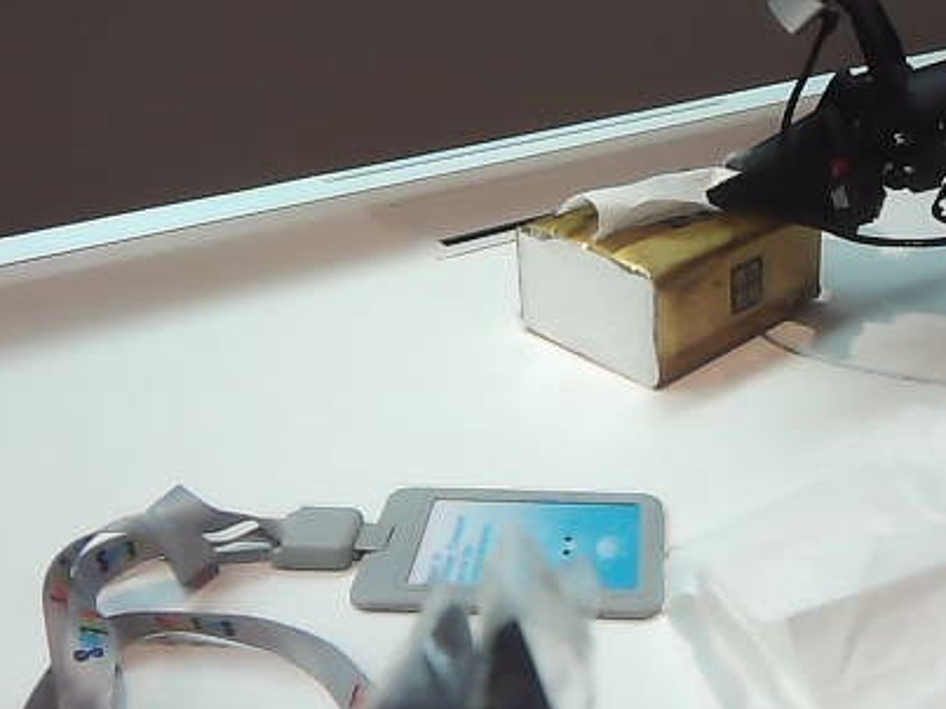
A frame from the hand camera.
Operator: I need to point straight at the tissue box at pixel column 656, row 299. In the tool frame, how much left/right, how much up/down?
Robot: Right by 1.6 in and down by 7.4 in.
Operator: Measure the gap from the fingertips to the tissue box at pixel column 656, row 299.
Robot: 15.6 in.
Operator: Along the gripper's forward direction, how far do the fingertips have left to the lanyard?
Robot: 8.3 in.
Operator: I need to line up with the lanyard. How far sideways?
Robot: Left by 5.1 in.
